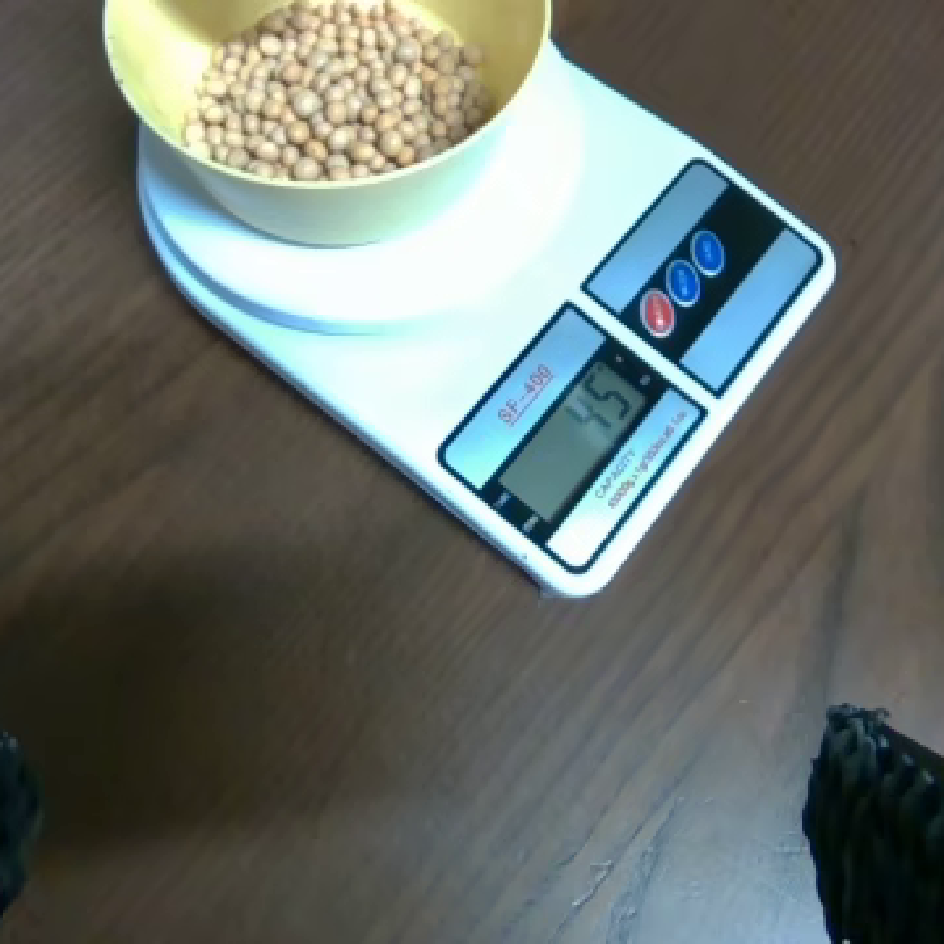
The physical width of the display @ (599, 407) comes out to 1.9 cm.
